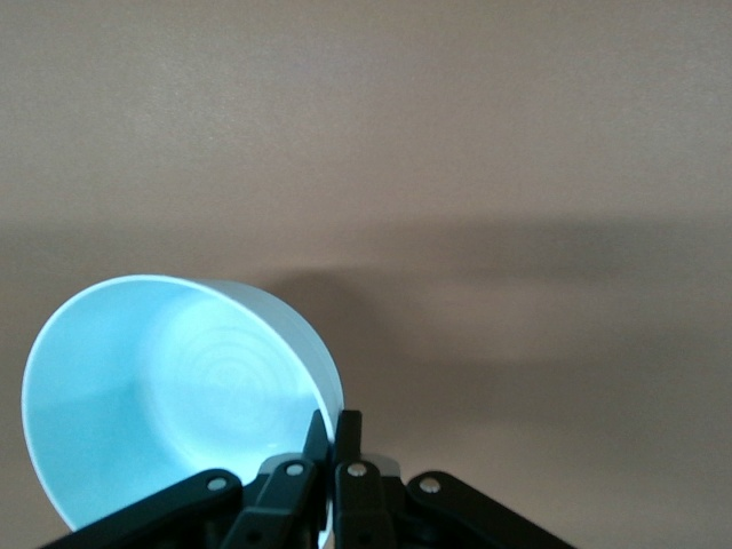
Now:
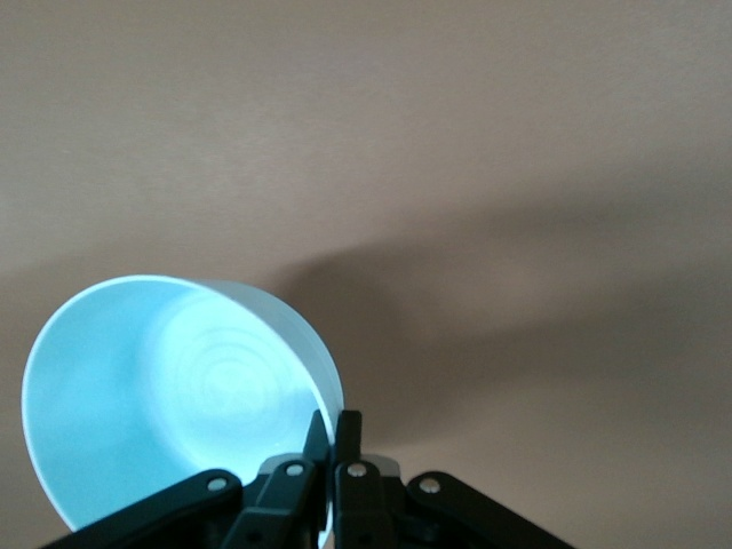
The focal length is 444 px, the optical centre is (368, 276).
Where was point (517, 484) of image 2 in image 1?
hidden
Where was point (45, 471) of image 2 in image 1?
moved
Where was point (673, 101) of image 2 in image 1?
[440, 149]
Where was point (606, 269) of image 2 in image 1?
[356, 302]
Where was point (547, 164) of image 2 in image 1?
[313, 183]
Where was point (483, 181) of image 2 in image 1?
[248, 186]
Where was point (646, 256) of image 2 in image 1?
[395, 298]
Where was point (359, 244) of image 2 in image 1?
[117, 223]
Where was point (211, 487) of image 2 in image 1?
on the gripper
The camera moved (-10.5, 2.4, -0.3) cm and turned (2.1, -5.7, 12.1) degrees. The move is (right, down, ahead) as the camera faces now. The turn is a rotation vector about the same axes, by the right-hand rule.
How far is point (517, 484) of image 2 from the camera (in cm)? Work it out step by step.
Match in image 1: hidden, so can't triangulate
Estimated depth ≈ 26.1 cm
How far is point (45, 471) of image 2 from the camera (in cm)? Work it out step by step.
Match in image 1: it moved, so can't triangulate
Estimated depth ≈ 15.7 cm
